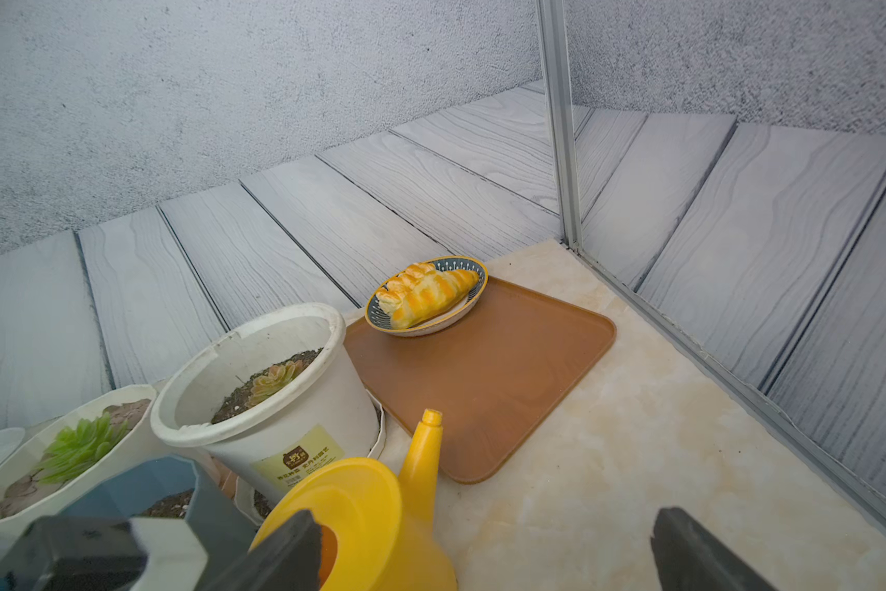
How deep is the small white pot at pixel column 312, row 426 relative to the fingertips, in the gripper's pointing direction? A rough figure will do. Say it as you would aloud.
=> Seven inches
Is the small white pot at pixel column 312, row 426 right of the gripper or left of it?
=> Left
